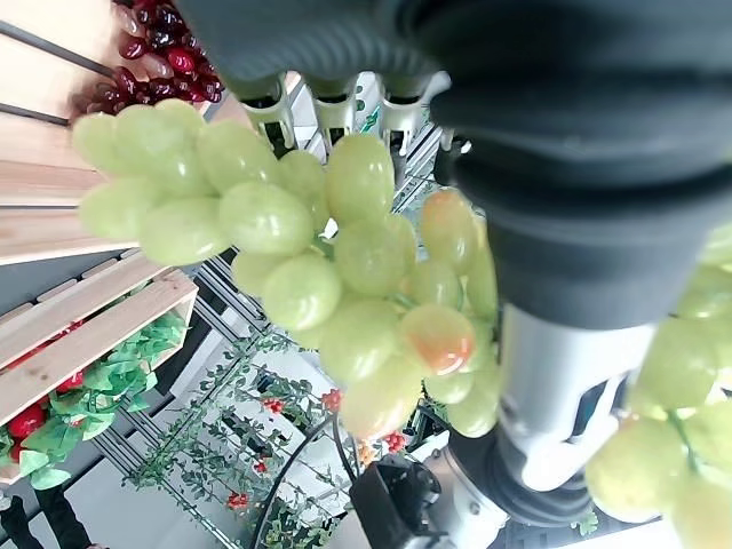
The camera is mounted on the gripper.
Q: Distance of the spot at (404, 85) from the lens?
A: The spot at (404, 85) is at a depth of 10.8 cm.
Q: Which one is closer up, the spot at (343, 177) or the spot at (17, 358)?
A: Weighing the spot at (343, 177) against the spot at (17, 358) for camera distance, the nearer is the spot at (343, 177).
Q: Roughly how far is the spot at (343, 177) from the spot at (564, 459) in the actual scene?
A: The direct distance between the spot at (343, 177) and the spot at (564, 459) works out to 10.0 cm.
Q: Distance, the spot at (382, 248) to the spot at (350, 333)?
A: Measured in 3D, the distance from the spot at (382, 248) to the spot at (350, 333) is 2.6 cm.
